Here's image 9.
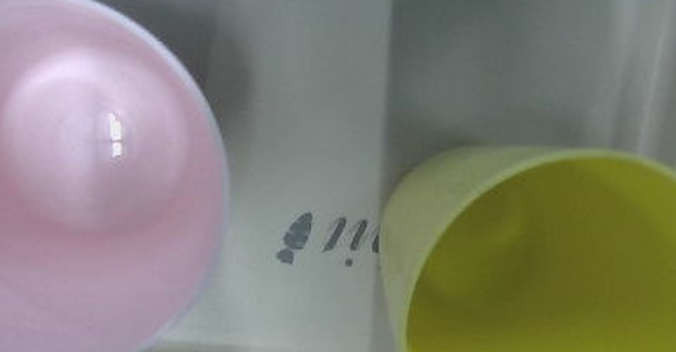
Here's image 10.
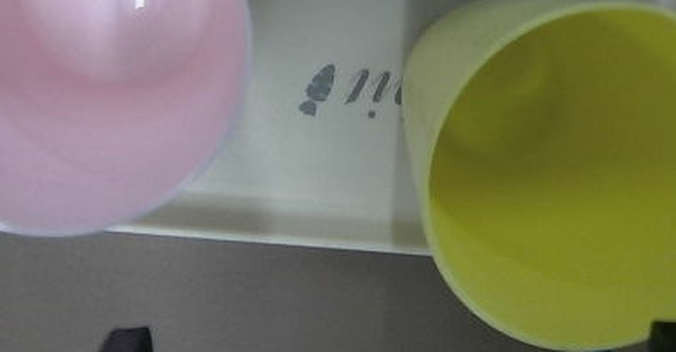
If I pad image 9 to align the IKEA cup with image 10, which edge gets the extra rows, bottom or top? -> bottom
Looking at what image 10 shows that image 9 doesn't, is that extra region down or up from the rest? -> down
